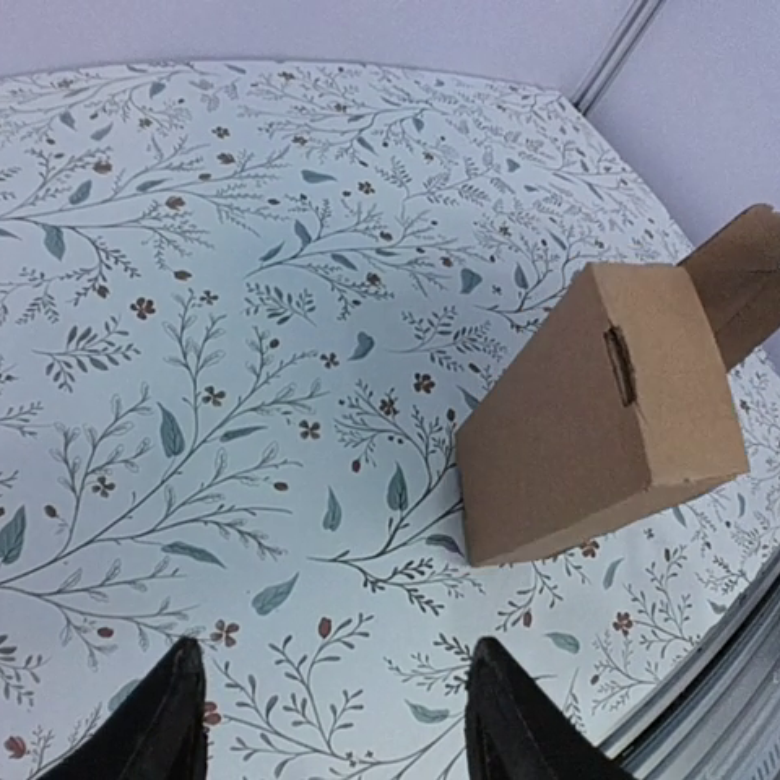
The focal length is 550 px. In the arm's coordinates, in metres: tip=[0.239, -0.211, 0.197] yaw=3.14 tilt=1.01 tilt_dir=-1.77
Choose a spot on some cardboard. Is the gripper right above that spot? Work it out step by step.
Cardboard: pixel (606, 426)
Going straight down, the gripper lands at: (222, 674)
Offset right in the image ≈ 0.118 m
Offset up in the image ≈ 0.082 m
Image right, in the arm's axes = (cos(yaw), sin(yaw)) = (cos(3.14), sin(3.14)) = (-1.000, 0.002)
Image up, in the arm's axes = (-sin(yaw), cos(yaw)) = (-0.002, -1.000)
Move = offset right * image right + offset up * image up = 0.118 * (-1.000, 0.002) + 0.082 * (-0.002, -1.000) = (-0.118, -0.082) m
New position = tip + move = (0.239, -0.211) + (-0.118, -0.082) = (0.121, -0.293) m
Length of the move = sqrt((-0.118)^2 + (-0.082)^2) = 0.144 m
Lined up (within 0.02 m)? 0.144 >= 0.02, so no
